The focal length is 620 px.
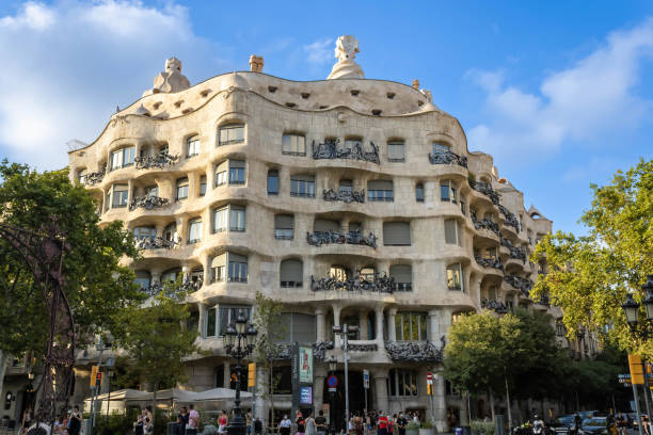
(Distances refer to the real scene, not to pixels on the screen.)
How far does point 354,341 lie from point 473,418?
11452 mm

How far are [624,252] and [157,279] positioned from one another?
95.8 feet

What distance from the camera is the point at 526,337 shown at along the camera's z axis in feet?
124

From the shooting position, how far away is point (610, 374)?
5925cm

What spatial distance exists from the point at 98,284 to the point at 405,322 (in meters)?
20.4

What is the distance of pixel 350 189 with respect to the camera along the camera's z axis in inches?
1761

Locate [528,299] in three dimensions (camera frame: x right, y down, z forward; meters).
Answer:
(18.84, 7.61, 57.53)

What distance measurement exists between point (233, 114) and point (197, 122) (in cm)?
374

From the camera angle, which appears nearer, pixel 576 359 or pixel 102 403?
pixel 102 403

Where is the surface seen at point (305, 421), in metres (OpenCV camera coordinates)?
(-0.83, 8.12, 24.53)

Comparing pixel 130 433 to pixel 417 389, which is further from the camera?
pixel 417 389

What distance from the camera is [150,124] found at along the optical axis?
45.9 meters

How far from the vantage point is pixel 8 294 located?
62.8 ft

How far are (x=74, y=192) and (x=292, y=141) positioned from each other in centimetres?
1793

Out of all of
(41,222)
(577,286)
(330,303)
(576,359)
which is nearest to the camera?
(41,222)

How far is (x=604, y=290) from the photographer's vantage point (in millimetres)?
29688

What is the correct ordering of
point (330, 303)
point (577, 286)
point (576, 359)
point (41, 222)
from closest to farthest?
point (41, 222), point (577, 286), point (330, 303), point (576, 359)

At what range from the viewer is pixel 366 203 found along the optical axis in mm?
43781

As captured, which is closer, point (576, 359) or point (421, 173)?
point (421, 173)

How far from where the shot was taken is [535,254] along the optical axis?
34.2 m

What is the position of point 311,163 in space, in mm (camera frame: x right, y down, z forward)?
(-1088, -3788, 43406)

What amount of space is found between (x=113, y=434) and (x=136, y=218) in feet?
52.7

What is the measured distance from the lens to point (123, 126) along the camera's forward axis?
45.9m
